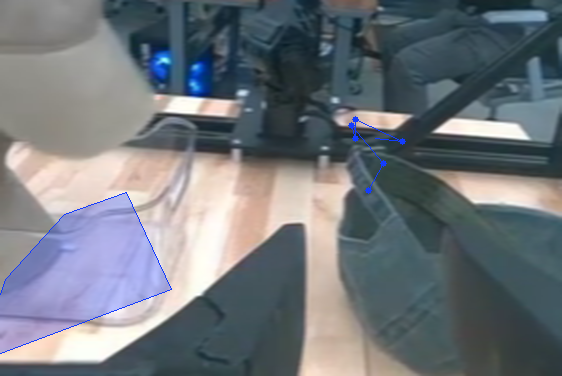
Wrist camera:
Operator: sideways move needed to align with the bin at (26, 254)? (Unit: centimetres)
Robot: left by 22.6
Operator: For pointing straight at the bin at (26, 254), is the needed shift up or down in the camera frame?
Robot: down
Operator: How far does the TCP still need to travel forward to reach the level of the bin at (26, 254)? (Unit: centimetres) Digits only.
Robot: 25.7
